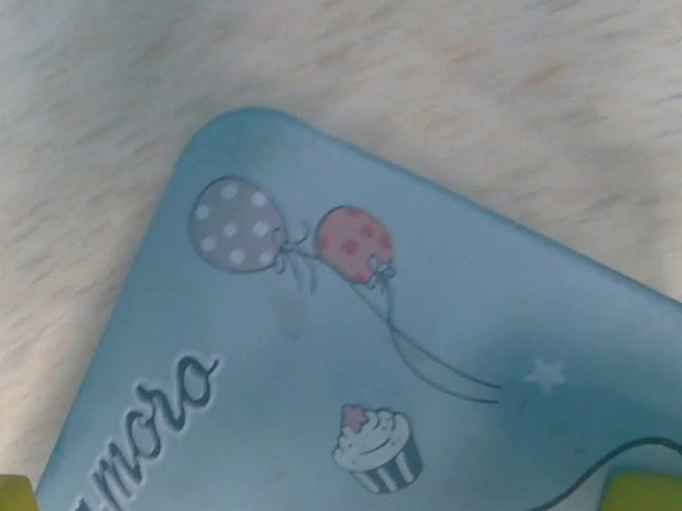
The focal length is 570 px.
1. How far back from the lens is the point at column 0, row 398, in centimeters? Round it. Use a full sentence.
The depth of the point at column 0, row 398 is 18 cm.
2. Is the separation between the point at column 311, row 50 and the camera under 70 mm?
No
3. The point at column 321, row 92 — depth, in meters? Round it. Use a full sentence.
From where the picture was taken, the point at column 321, row 92 is about 0.17 m away.
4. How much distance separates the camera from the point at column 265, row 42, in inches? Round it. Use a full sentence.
The estimated depth of the point at column 265, row 42 from the camera is 7 in.
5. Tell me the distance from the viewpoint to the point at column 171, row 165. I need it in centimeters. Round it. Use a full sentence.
From the viewpoint of this photo, the point at column 171, row 165 is 17 cm away.
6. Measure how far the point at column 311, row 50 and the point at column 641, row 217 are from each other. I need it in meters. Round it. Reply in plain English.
Straight-line distance, the point at column 311, row 50 to the point at column 641, row 217: 0.10 m.
